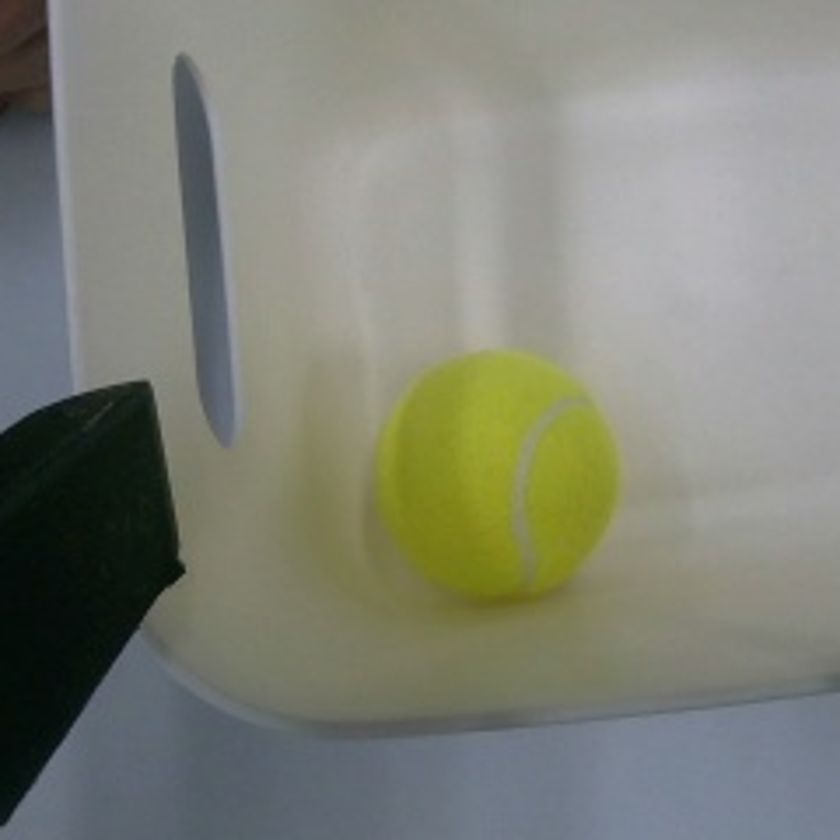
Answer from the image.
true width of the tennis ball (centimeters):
7.1
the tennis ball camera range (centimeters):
21.3
